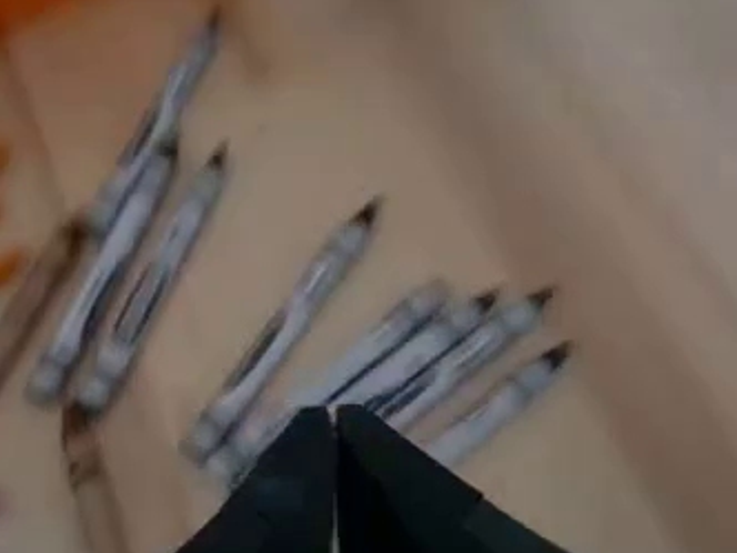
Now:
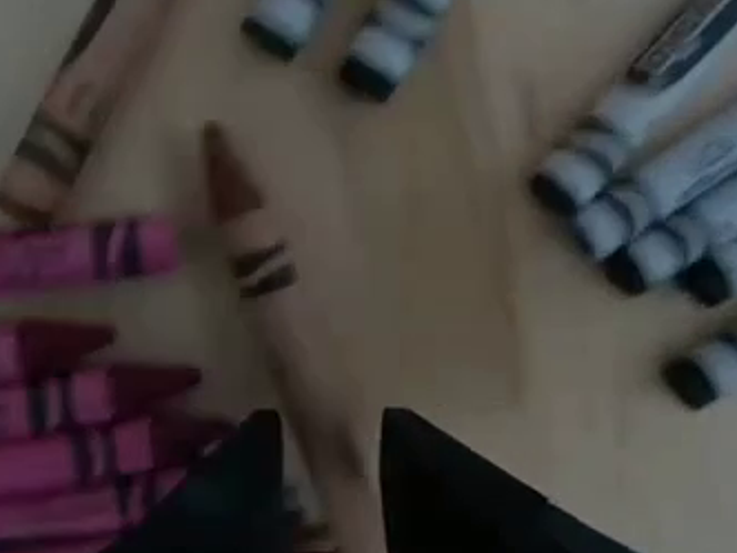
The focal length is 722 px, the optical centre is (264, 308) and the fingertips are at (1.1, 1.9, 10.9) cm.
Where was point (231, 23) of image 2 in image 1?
[20, 395]
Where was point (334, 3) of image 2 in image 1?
[71, 376]
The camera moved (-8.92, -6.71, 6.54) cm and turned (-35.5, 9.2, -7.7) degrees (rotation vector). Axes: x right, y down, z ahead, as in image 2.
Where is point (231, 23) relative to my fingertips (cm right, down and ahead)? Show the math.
In image 1: (20, 395)
Lens distortion: small
Corrected for the turn = (20, 395) rotated by (35.5, -9.2, 7.7) degrees = (-149, -154)
Parallax in x = -149 - 231 = -380 px
Pixels from centre = -149 - 264 = -413 px
Depth = (focal length · move right - pixels from centre · move ahead) / parallax = (722 · (-8.92) - (-413) · 6.54) / (-380) = (-6440.24 - (-2701.02)) / (-380) = -3739.22 / (-380) = 9.8 cm
Right of the camera = (x - centre x) · depth / focal length = (231 - 264) · 9.8 / 722 = -0.4 cm
Down from the camera = (y - centre y) · depth / focal length = (23 - 308) · 9.8 / 722 = -3.9 cm
Offset = (right, down, depth) - fingertips = (-0.4, -3.9, 9.8) - (1.1, 1.9, 10.9) = (-1.5, -5.8, -1.1) cm
Would closing now pinch that exact spot? no
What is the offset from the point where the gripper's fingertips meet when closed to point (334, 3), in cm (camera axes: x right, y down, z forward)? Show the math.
In image 1: (71, 376)
Lens distortion: small
Corrected for the turn = (71, 376) rotated by (35.5, -9.2, 7.7) degrees = (-83, -169)
Parallax in x = -83 - 334 = -417 px
Pixels from centre = -83 - 264 = -347 px
Depth = (focal length · move right - pixels from centre · move ahead) / parallax = (722 · (-8.92) - (-347) · 6.54) / (-417) = (-6440.24 - (-2269.38)) / (-417) = -4170.86 / (-417) = 10.0 cm
Right of the camera = (x - centre x) · depth / focal length = (334 - 264) · 10.0 / 722 = 1.0 cm
Down from the camera = (y - centre y) · depth / focal length = (3 - 308) · 10.0 / 722 = -4.2 cm
Offset = (right, down, depth) - fingertips = (1.0, -4.2, 10.0) - (1.1, 1.9, 10.9) = (-0.1, -6.1, -0.9) cm
Would closing now pinch that exact spot? no
